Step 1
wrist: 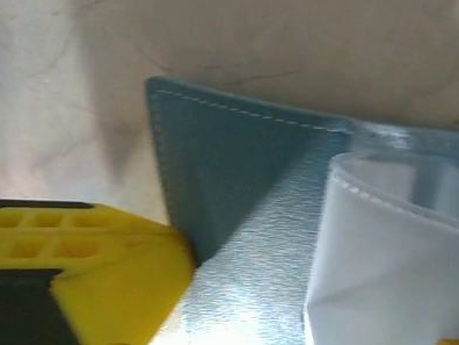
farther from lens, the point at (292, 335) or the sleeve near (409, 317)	point at (292, 335)
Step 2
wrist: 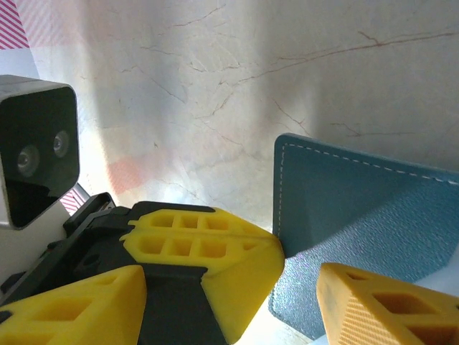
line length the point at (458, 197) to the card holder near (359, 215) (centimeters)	3
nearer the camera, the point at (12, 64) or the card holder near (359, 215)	card holder near (359, 215)
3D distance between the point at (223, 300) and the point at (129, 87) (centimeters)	18
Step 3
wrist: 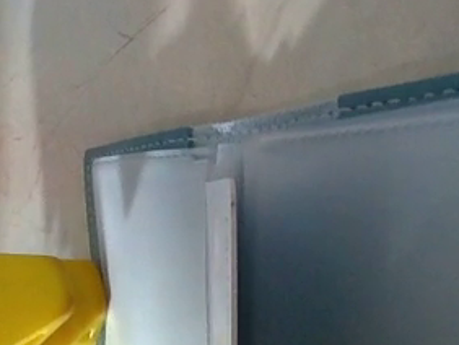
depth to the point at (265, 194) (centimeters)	12
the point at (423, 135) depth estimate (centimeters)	9
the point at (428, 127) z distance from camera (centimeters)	9
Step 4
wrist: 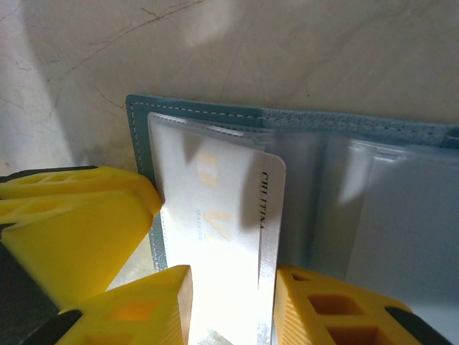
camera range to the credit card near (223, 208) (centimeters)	9
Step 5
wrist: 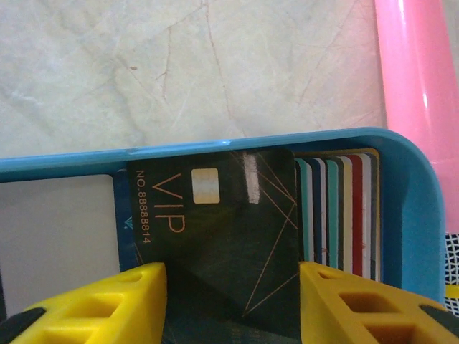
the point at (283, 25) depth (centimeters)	12
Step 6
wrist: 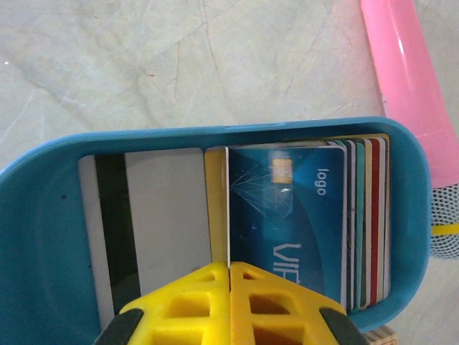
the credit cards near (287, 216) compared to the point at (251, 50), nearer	credit cards near (287, 216)
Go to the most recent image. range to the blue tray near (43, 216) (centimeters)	12
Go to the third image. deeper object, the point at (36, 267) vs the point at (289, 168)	point at (36, 267)
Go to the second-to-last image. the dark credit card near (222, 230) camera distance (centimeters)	9
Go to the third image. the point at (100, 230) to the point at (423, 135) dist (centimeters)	10
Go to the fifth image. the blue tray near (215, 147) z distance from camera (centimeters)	7
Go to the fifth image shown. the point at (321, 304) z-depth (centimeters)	7
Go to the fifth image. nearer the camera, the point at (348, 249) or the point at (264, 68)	point at (348, 249)
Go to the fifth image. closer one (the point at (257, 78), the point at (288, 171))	point at (288, 171)
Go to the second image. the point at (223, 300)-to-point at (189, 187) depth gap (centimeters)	11
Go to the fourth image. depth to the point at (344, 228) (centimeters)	8
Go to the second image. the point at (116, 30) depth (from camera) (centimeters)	21
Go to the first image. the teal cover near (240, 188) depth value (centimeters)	12
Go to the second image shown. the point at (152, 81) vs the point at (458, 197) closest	point at (458, 197)
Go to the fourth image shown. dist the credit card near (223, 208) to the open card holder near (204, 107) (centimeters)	3
